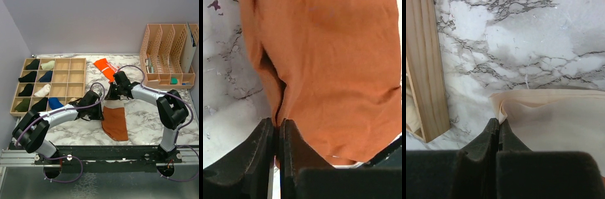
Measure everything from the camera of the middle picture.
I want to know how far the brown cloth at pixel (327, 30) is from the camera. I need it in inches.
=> 7.5 in.
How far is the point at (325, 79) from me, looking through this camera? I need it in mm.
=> 203 mm.
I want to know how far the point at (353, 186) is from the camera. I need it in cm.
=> 3.3 cm.
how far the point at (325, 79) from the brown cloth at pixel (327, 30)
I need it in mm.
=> 37 mm.
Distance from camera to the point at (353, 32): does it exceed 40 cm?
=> No.
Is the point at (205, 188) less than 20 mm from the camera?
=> No.
